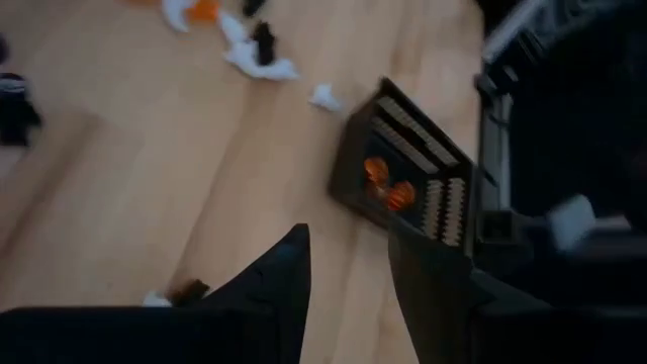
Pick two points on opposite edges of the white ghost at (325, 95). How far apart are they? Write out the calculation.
Physical span ~ 2.5 cm
Endpoints: (314, 91), (339, 101)
Span in the image = sqrt((339 - 314)**2 + (101 - 91)**2) = 27 px
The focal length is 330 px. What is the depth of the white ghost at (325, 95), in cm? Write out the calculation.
Depth = focal length * physical span / span in the image = 330 * 2.5 / 27 = 30.6 cm
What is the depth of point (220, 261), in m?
0.216
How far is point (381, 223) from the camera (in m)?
0.310
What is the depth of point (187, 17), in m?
0.230
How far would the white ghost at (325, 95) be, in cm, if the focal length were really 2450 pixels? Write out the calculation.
Depth = focal length * physical span / span in the image = 2450 * 2.5 / 27 = 226.9 cm
